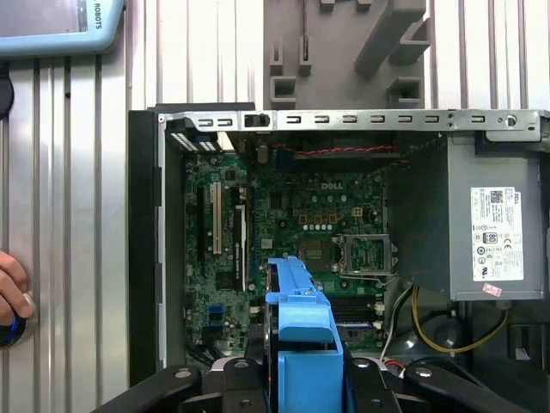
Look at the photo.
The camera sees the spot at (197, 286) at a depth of 0.415 m.
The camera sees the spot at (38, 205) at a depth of 0.435 m.
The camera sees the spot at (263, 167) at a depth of 0.420 m.
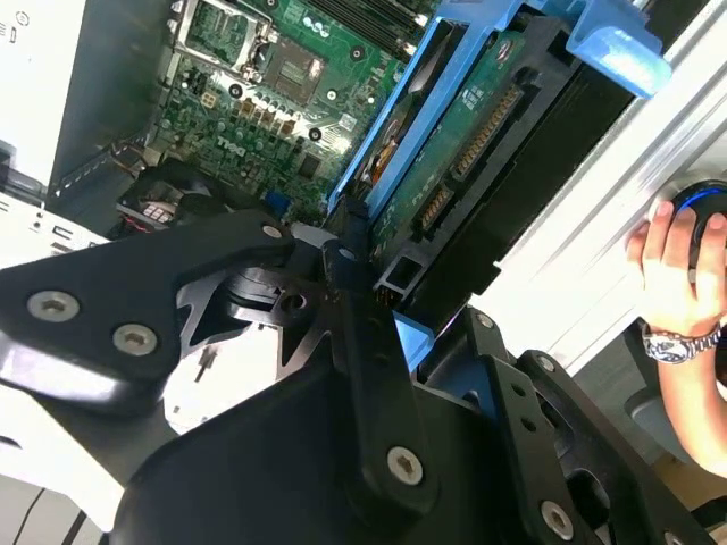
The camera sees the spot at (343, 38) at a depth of 0.352 m.
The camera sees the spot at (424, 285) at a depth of 0.125 m.
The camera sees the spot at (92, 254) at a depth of 0.076 m.
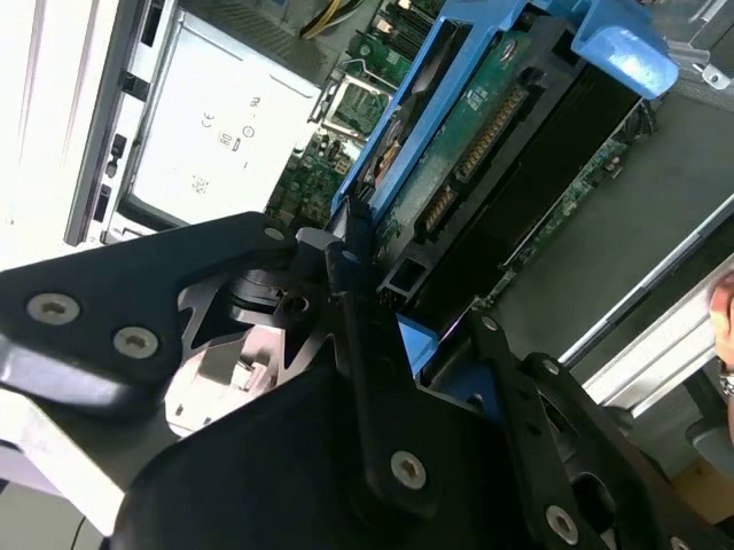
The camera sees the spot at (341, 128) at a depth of 0.384 m.
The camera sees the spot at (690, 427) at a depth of 0.703 m.
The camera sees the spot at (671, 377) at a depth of 0.563 m.
